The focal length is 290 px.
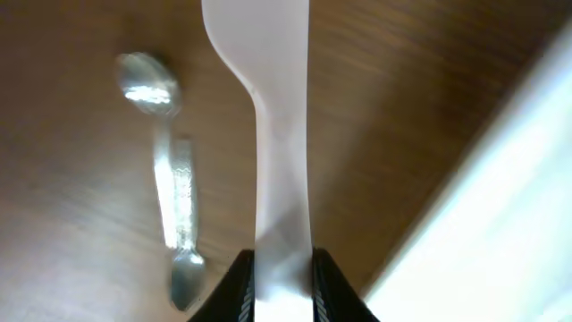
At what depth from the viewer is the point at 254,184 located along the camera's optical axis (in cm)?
19.7

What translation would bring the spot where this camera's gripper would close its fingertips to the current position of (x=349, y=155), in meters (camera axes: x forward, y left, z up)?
(0.089, -0.041, 0.038)

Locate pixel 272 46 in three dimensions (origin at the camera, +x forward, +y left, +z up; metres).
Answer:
(0.111, 0.006, 0.044)

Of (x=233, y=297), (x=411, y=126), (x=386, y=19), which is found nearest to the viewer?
(x=233, y=297)

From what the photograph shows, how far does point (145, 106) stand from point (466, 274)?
0.25 meters

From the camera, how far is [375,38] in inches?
6.22

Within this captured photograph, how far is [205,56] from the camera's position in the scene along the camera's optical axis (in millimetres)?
169

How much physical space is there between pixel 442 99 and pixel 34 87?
0.25 m

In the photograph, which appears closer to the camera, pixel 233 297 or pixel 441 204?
pixel 233 297

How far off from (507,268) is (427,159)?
0.11m

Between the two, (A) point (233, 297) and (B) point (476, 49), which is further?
(B) point (476, 49)

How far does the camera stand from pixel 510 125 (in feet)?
0.55

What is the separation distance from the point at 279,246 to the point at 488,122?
150 millimetres

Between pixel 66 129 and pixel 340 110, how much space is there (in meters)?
0.18

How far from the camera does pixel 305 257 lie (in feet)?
0.33

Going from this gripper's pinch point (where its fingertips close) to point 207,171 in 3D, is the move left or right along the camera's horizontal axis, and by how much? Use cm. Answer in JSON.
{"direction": "left", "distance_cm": 5.3}

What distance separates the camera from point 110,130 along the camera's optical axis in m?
0.19

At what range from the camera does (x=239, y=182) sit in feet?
0.65

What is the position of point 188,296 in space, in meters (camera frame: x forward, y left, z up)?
(0.241, 0.083, -0.112)

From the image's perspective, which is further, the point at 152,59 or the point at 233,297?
the point at 152,59

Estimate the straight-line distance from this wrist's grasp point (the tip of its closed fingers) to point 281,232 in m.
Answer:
0.01

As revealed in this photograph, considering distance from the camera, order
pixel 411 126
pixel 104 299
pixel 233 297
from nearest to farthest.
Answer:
1. pixel 233 297
2. pixel 411 126
3. pixel 104 299

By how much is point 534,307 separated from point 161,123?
0.30m

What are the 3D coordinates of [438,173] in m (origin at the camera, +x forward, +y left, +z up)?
(0.184, -0.096, -0.007)

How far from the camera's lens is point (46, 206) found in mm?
219

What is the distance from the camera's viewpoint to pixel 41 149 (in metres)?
0.20

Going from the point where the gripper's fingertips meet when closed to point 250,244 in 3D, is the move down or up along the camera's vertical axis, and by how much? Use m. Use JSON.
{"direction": "down", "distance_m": 0.028}
